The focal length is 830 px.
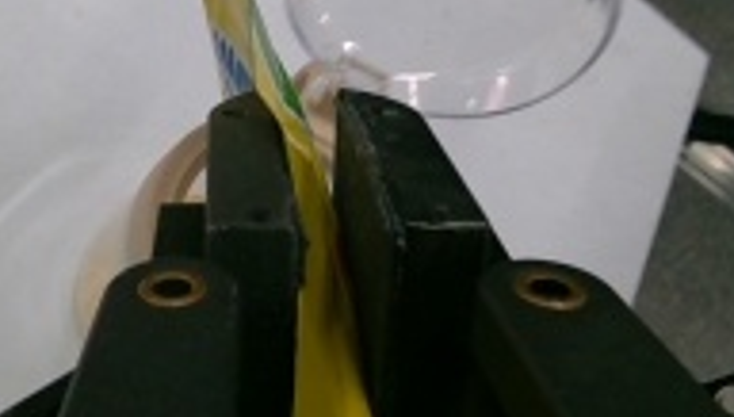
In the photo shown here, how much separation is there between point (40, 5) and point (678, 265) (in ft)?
4.300

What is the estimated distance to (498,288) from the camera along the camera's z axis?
0.079 m

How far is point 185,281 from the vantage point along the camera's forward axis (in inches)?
2.96

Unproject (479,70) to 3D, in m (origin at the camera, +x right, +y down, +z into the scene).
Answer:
(0.029, -0.037, 0.227)

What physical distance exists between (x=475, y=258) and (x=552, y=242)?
0.319 meters

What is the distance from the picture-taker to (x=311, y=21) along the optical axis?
0.704 ft

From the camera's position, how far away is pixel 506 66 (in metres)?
0.224

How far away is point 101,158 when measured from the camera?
30.1 cm

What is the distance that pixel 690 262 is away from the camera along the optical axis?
4.797 feet

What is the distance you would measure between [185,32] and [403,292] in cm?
27.3

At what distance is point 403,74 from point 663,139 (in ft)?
0.852

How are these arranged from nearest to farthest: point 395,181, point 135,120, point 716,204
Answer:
point 395,181 → point 135,120 → point 716,204

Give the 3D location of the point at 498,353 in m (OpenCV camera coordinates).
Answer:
(0.011, 0.012, 0.074)

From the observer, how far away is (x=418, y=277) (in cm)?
8.5

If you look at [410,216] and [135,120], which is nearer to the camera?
[410,216]

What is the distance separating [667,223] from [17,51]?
1.318 m

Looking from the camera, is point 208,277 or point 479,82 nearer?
point 208,277

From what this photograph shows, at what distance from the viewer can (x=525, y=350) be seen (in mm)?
71

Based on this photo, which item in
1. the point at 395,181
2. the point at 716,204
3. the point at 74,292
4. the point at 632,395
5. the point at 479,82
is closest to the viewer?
the point at 632,395

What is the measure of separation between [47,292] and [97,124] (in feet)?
0.221

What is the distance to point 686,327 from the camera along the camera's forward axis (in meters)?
1.420

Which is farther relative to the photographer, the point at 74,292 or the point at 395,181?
the point at 74,292

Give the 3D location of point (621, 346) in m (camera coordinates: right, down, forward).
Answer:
(0.020, 0.011, 0.073)
